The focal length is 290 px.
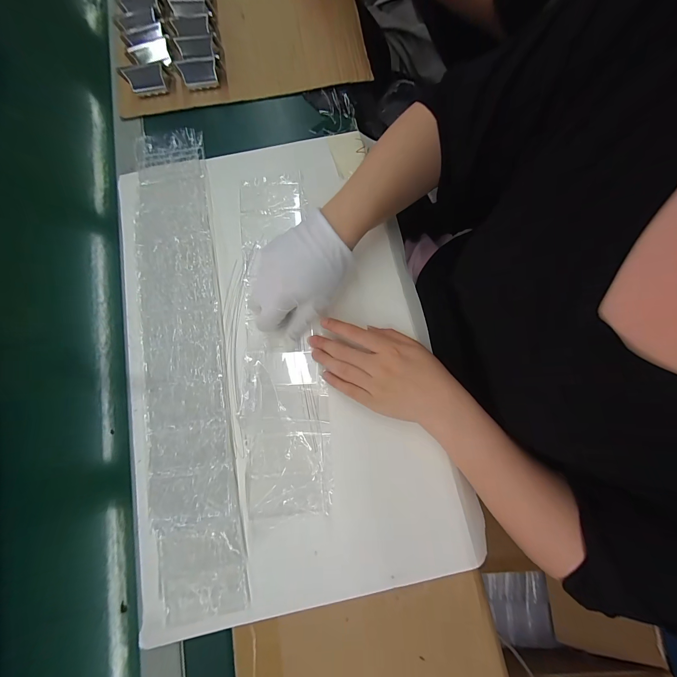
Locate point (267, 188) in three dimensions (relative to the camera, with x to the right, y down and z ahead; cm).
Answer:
(-9.5, -20.2, 39.0)

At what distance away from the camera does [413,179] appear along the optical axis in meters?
0.332

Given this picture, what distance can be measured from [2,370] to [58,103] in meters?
0.652

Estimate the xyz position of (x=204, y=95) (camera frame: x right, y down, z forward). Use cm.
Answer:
(-19.7, -35.7, 42.7)

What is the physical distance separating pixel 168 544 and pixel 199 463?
0.269 ft

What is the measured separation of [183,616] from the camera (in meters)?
0.288

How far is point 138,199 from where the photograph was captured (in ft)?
1.270

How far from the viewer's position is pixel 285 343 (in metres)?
0.347

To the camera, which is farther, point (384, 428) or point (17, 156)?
point (17, 156)

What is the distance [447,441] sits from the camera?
29.5 cm

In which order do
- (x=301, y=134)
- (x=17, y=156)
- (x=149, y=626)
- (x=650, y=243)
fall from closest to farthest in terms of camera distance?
1. (x=650, y=243)
2. (x=149, y=626)
3. (x=301, y=134)
4. (x=17, y=156)

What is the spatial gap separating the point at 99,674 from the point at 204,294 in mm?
506

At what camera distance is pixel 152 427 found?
0.319 metres

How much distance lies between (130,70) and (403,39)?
0.516 meters

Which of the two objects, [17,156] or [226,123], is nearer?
[226,123]

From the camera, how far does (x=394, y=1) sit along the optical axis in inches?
24.08

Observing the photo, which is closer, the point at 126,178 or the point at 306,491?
the point at 306,491

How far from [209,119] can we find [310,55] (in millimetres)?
173

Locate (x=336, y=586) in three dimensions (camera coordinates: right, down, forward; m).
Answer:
(-0.002, 0.251, 0.294)

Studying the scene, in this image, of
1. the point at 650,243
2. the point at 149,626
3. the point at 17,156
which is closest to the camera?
the point at 650,243

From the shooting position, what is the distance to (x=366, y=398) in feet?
1.003

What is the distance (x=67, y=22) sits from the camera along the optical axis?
1043 millimetres

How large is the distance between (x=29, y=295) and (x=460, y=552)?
1038 mm
